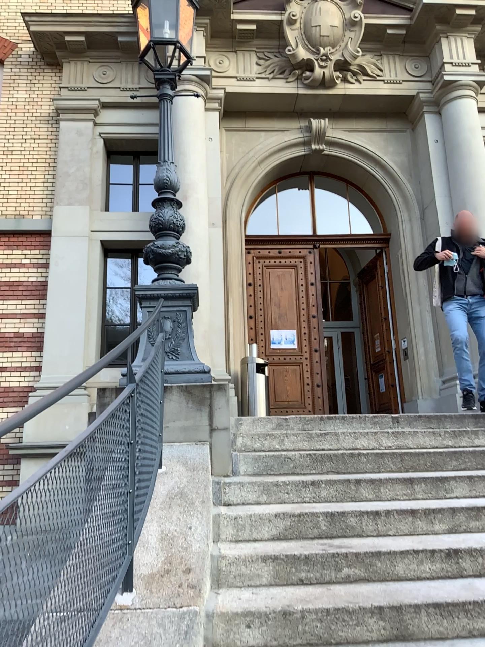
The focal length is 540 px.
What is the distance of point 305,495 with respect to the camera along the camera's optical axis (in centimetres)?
301

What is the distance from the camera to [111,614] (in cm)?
187

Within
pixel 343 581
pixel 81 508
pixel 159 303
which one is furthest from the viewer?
pixel 159 303

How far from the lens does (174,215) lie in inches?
165

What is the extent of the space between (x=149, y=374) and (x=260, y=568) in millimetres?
990

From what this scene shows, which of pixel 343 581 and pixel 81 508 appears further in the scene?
pixel 343 581

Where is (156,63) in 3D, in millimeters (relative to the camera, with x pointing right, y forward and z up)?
(-728, 4602, 2173)

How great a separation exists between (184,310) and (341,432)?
1435 millimetres

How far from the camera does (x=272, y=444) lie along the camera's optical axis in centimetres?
362

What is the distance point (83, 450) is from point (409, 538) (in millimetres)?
1695

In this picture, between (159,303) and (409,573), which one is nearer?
(409,573)

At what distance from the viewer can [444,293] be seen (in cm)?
475

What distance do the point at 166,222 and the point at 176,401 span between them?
4.72ft

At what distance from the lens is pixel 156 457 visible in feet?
8.14

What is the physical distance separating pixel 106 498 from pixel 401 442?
2.44 meters

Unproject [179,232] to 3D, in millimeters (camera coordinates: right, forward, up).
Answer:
(-485, 4191, 657)

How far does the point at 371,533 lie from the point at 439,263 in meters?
2.86

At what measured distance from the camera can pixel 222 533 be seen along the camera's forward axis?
8.69 feet

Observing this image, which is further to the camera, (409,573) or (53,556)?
(409,573)

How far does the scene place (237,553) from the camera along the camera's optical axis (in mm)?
2473

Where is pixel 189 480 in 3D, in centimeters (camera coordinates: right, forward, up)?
(-29, 299, -91)

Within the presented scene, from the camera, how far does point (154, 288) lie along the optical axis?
12.9 feet

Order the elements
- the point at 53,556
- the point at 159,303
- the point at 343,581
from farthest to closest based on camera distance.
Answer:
1. the point at 159,303
2. the point at 343,581
3. the point at 53,556
